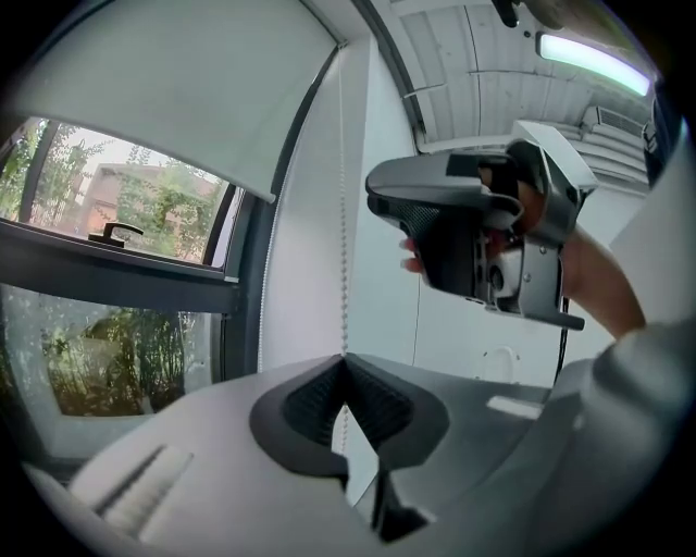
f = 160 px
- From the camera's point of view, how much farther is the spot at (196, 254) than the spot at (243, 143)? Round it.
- ~0.14 m.
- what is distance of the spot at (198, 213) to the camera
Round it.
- ~0.39 m.
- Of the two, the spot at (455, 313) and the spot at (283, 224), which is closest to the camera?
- The spot at (283, 224).
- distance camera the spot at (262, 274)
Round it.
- ~0.35 m.
